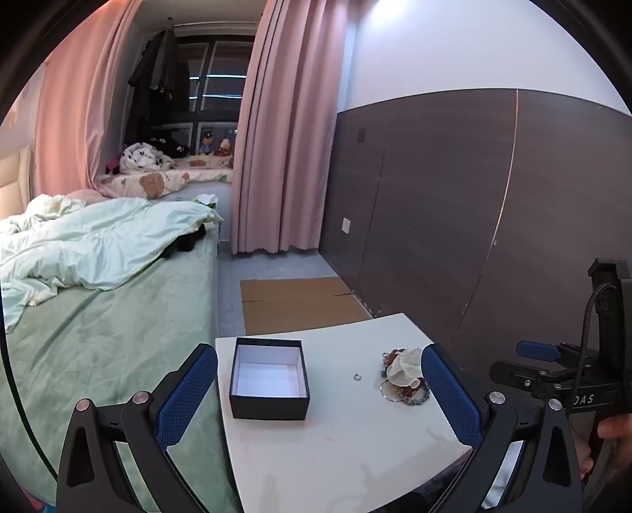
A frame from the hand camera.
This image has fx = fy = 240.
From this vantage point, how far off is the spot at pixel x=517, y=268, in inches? Around 22.2in
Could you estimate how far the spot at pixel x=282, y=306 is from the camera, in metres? Around 1.338m
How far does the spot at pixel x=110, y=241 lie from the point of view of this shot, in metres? Around 0.603m
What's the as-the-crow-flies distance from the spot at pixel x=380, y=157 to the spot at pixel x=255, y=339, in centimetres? Around 120.1cm
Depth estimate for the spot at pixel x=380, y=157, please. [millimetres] Around 1197mm
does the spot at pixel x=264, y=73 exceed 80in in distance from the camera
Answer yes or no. No
